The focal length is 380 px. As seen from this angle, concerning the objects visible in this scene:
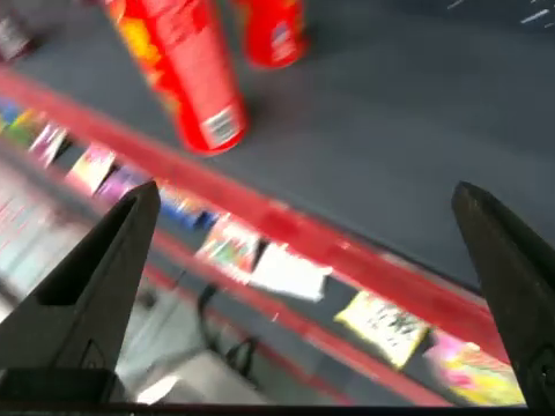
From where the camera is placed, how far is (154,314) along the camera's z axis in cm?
131.8

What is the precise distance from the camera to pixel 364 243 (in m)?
0.289

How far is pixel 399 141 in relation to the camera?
33.5 centimetres

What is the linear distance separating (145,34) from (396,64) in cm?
25.2

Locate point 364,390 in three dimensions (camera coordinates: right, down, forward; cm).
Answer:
(22.7, 47.7, 99.8)

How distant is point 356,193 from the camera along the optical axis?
1.018ft

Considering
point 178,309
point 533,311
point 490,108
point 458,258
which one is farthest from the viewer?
point 178,309

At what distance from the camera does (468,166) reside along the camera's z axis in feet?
1.022

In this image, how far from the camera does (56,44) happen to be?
51.7 centimetres

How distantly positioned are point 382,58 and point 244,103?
15.1 cm

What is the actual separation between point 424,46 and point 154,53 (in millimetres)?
282

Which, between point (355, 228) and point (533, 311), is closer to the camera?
point (533, 311)

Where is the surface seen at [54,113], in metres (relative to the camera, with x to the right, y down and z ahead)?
(-0.273, -0.116, 0.462)

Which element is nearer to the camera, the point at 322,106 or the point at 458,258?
the point at 458,258

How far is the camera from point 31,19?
1.848 ft

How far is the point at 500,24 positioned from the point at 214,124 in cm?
32.2

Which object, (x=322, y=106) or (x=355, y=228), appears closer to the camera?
(x=355, y=228)

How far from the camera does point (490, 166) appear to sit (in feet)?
1.013

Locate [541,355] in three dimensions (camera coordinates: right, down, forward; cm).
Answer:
(5.6, 3.1, 8.1)

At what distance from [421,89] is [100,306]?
360mm

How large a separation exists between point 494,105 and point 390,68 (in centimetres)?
10.4

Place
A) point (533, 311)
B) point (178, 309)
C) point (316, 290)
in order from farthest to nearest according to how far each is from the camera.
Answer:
1. point (178, 309)
2. point (316, 290)
3. point (533, 311)

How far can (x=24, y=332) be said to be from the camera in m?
0.070
